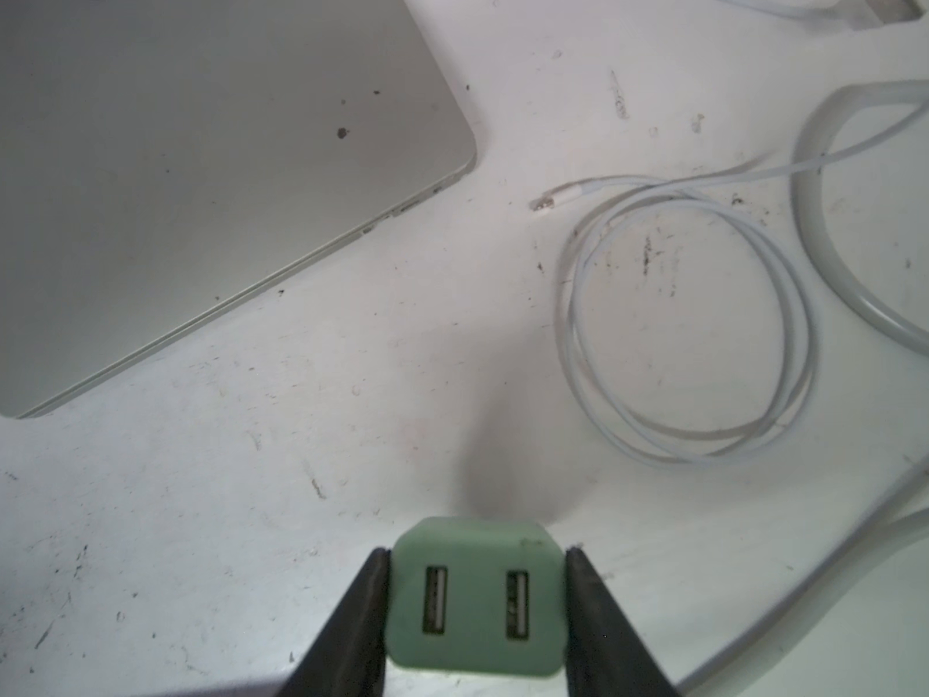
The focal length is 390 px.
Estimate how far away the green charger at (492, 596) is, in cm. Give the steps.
True size ~ 3.7 cm
Edges: (389, 590), (564, 601)
Size in the image = sqrt((564 - 389)**2 + (601 - 590)**2) = 175 px
Depth = focal length * true size / size in the image = 390 * 3.7 / 175 = 8.2 cm
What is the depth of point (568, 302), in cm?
15.7
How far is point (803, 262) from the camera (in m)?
0.154
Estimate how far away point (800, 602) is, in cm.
14.1
